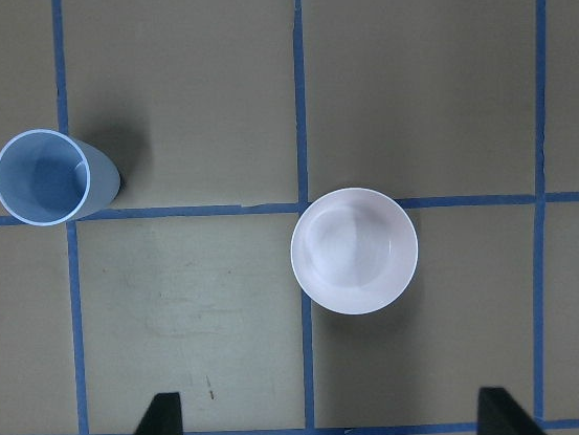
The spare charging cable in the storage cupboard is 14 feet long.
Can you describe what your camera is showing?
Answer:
I'm looking down at a grey-brown surface marked with a grid of blue lines, with a blue cup on the left and a pale round dish right of the middle.
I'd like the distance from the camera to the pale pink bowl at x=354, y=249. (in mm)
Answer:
495
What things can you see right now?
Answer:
I can see a blue cup, a pale round dish, blue lines on a flat surface, and two dark gripper tips.
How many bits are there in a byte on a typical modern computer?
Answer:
Eight bits
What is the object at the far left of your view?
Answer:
It is a blue cup.
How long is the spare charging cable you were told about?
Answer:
14 feet
